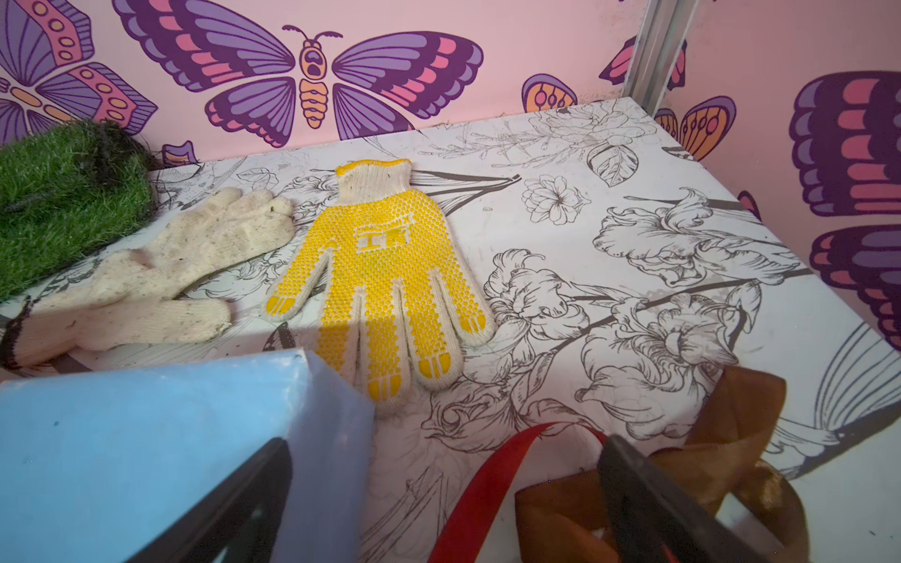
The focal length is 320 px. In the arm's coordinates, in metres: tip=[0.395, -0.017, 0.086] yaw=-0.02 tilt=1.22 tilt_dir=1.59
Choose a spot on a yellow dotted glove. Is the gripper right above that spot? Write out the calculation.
Yellow dotted glove: pixel (401, 294)
Spot straight below the gripper: (459, 502)
Gap right in the picture ≈ -0.038 m
Gap up in the picture ≈ 0.117 m
Picture right, in the arm's axes = (cos(yaw), sin(yaw)) = (cos(-0.02), sin(-0.02)) = (1.000, -0.020)
Picture up, in the arm's axes = (-sin(yaw), cos(yaw)) = (0.020, 1.000)
Move = gap right × picture right + gap up × picture up = -0.038 × (1.000, -0.020) + 0.117 × (0.020, 1.000) = (-0.036, 0.118) m
Goal = tip + move = (0.395, -0.017) + (-0.036, 0.118) = (0.359, 0.101) m
Distance to move = √((-0.036)² + 0.118²) = 0.123 m
Lined up (within 0.02 m)? 0.123 ≥ 0.02, so no
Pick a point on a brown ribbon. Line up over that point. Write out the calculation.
Brown ribbon: pixel (718, 466)
Spot straight below the gripper: (459, 502)
Gap right in the picture ≈ 0.111 m
Gap up in the picture ≈ 0.010 m
Picture right, in the arm's axes = (cos(yaw), sin(yaw)) = (cos(-0.02), sin(-0.02)) = (1.000, -0.020)
Picture up, in the arm's axes = (-sin(yaw), cos(yaw)) = (0.020, 1.000)
Move = gap right × picture right + gap up × picture up = 0.111 × (1.000, -0.020) + 0.010 × (0.020, 1.000) = (0.111, 0.008) m
Goal = tip + move = (0.395, -0.017) + (0.111, 0.008) = (0.506, -0.009) m
Distance to move = √(0.111² + 0.008²) = 0.111 m
Already lined up (within 0.02 m)? 0.111 ≥ 0.02, so no
